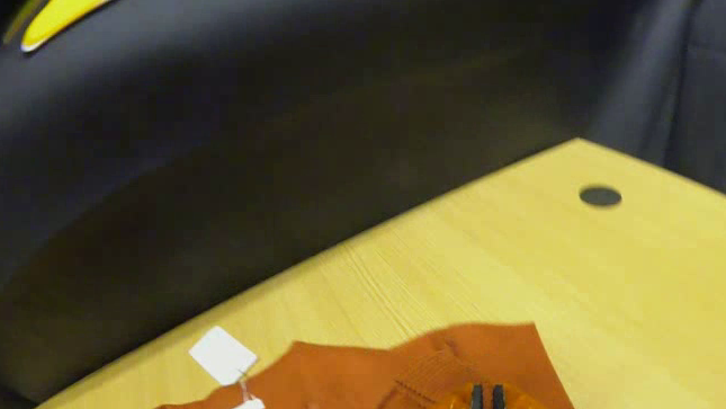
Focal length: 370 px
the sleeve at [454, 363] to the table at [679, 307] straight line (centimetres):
18.5
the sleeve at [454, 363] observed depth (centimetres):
22.0
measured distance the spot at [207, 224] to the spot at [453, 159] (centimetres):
25.0
